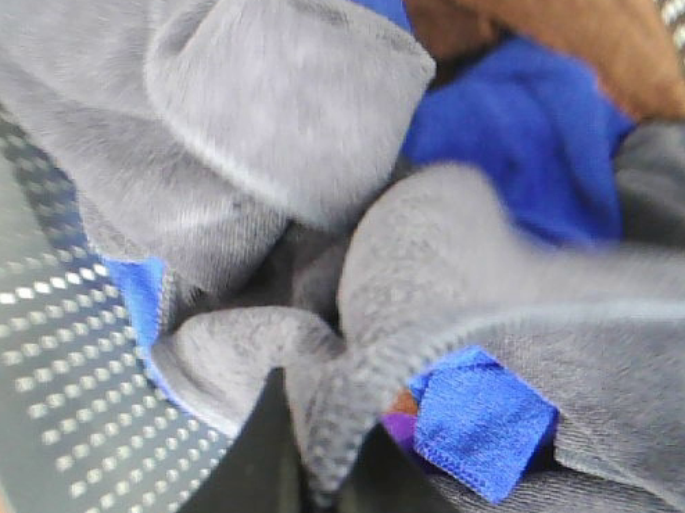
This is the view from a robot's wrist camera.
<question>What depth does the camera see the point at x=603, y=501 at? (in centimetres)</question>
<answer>26.0 centimetres</answer>
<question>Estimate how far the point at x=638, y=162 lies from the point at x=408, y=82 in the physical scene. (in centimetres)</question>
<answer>9.9 centimetres</answer>
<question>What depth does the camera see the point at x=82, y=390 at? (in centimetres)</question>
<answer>26.5 centimetres</answer>
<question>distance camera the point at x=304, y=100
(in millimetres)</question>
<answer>206 millimetres</answer>
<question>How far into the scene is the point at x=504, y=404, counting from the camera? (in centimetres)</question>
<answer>27.6 centimetres</answer>
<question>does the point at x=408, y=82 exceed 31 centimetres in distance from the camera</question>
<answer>no</answer>
